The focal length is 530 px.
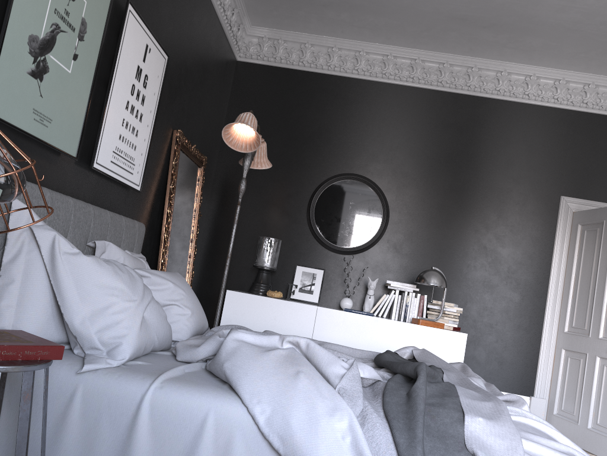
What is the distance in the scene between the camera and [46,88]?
2580 mm

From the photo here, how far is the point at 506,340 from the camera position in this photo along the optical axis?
18.6 ft

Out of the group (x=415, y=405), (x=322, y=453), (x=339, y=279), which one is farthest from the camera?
(x=339, y=279)

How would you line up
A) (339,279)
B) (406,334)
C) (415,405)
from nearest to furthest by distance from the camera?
(415,405)
(406,334)
(339,279)

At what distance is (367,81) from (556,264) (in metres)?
2.93

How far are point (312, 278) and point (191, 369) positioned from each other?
3.52 meters

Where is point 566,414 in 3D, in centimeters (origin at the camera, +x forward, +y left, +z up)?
(531, -266, -177)

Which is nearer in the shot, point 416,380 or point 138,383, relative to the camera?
point 138,383

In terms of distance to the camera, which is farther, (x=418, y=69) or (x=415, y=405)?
(x=418, y=69)

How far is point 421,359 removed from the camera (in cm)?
336

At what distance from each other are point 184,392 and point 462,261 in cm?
437

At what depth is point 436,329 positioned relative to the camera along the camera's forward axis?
5098 mm

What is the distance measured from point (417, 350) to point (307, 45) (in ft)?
13.1

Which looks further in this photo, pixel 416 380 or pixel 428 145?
pixel 428 145

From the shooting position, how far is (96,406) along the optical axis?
203 centimetres

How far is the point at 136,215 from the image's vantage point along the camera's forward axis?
4.06 meters

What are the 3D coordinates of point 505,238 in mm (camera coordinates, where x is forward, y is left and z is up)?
(5792, -2231, -5)

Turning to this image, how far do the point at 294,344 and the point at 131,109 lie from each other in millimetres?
2093

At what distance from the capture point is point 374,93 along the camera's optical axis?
6.06 m

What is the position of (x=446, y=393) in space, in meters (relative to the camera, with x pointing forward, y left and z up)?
(2.18, -0.59, -0.64)

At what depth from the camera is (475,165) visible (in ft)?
19.3

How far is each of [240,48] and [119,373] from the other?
4831 millimetres

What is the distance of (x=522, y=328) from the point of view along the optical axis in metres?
5.68
